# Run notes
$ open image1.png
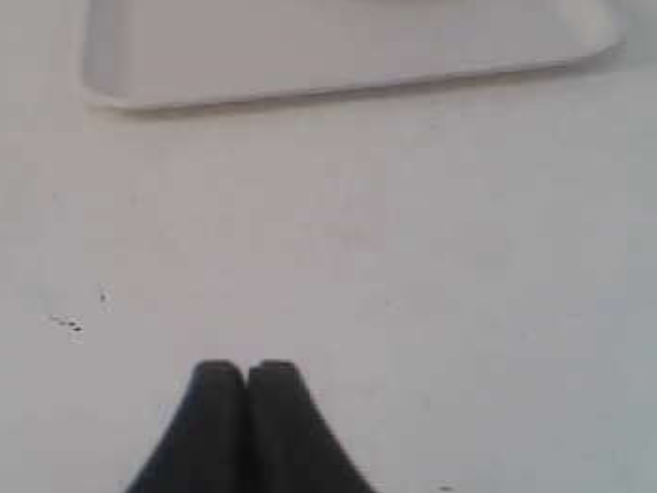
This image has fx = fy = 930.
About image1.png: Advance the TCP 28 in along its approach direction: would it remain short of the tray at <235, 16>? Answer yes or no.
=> No.
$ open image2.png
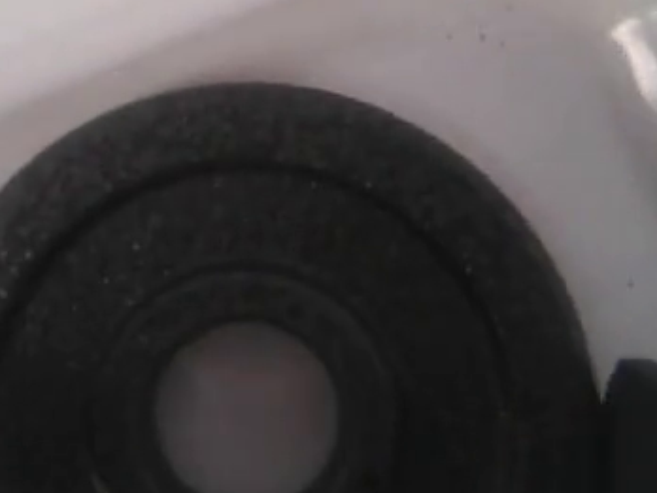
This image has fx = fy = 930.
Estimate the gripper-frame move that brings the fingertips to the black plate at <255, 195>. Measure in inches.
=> right by 0.1, up by 1.1 and forward by 0.5
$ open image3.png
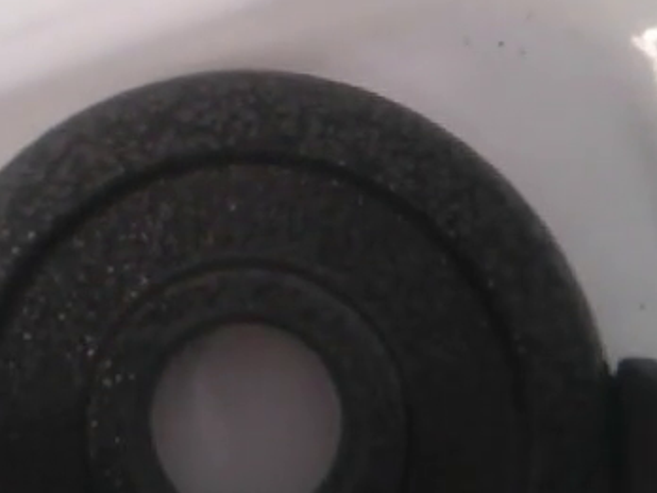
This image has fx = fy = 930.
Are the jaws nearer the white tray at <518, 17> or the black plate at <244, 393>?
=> black plate
